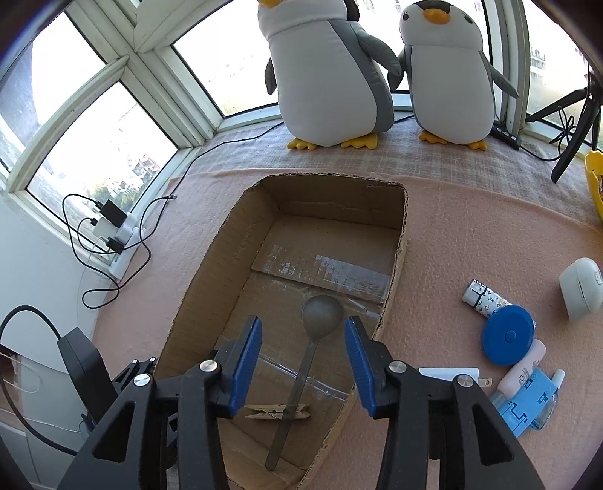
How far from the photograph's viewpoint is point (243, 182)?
36.0 cm

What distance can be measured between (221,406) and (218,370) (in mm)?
15

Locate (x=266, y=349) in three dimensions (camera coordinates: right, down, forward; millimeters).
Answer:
(-34, 84, 209)

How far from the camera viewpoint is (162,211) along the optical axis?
0.442 meters

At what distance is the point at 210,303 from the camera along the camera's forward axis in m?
0.222

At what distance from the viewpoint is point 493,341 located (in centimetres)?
12.7

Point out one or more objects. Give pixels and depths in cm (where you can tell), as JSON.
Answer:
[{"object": "wooden clothespin", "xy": [277, 412], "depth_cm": 16.5}, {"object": "tripod", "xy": [577, 124]}, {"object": "white case", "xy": [580, 288]}, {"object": "patterned tube", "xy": [486, 300], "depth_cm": 14.8}, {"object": "grey spoon", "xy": [305, 358], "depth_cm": 19.1}, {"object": "open cardboard box", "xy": [211, 264], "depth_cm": 22.0}]

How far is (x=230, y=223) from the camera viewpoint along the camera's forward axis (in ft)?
0.760

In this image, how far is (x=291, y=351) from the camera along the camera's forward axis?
20.0 centimetres

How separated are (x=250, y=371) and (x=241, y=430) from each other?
0.154 m

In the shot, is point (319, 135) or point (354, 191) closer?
point (354, 191)

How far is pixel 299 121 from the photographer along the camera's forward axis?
303 mm

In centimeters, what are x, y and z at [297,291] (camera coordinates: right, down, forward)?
(-0.5, 3.0, 22.5)

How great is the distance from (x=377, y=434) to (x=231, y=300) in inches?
7.75

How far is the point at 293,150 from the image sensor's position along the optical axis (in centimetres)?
35.6

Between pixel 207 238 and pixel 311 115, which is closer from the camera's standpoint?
pixel 311 115

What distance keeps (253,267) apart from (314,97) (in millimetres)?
239

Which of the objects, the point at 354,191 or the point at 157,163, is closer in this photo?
the point at 354,191
